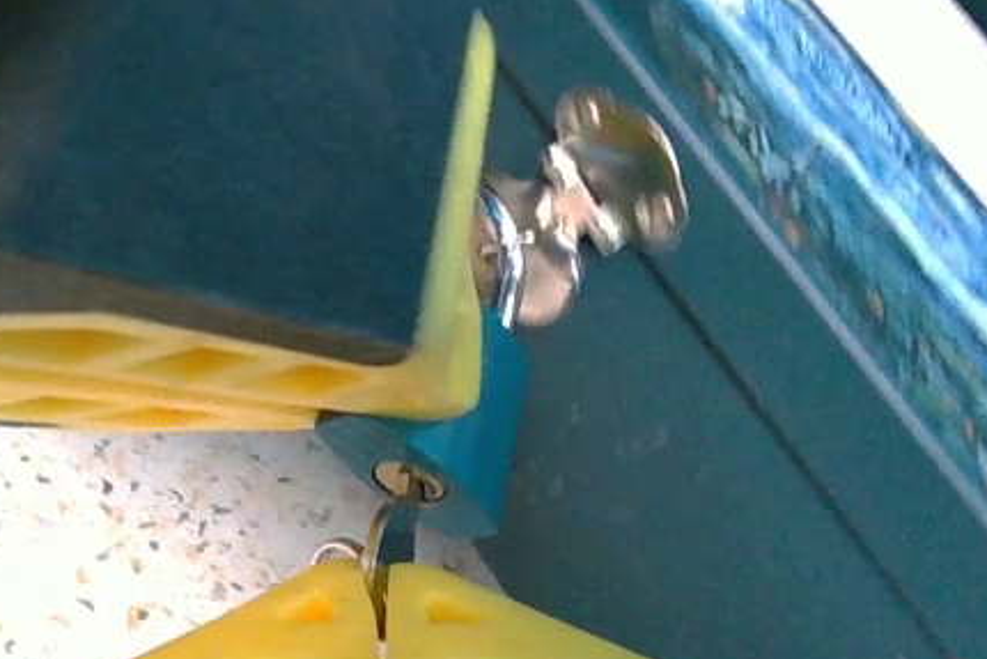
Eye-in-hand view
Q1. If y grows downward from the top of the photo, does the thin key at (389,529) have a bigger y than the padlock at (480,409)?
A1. yes

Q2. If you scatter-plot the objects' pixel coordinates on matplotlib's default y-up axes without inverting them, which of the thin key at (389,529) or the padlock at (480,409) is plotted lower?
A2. the padlock

